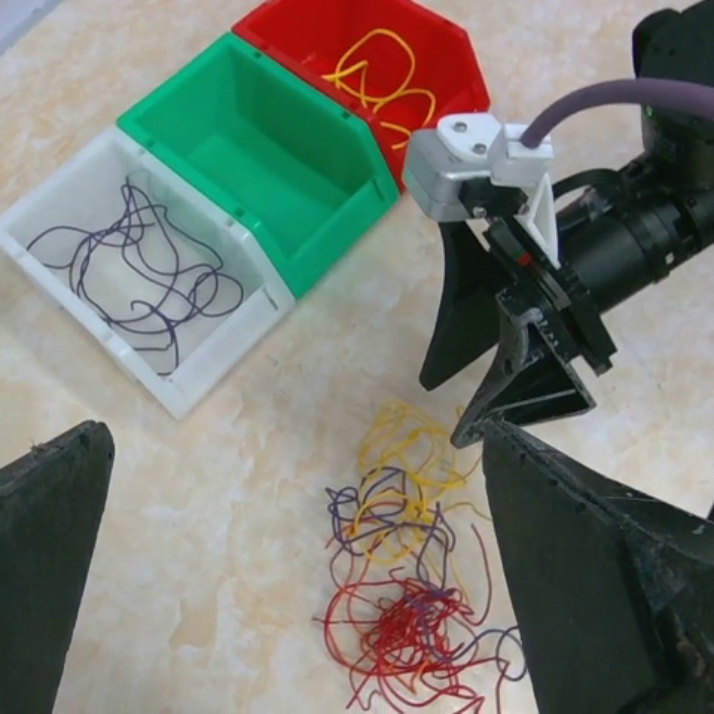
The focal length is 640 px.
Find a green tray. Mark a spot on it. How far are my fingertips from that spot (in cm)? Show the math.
Where the fingertips would meet: at (294, 440), depth ≈ 14.9 cm
Green tray: at (238, 125), depth ≈ 55.2 cm
Ahead = object depth - fingertip depth = 55.2 - 14.9 = 40.3 cm
Right of the fingertips ≈ -4.8 cm
Down from the fingertips ≈ -21.8 cm
Total distance = √(ahead² + right² + down²) = √(40.3² + (-4.8)² + (-21.8)²) = 46.1 cm
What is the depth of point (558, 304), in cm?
28.6
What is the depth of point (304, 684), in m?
0.402
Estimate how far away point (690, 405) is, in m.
0.463
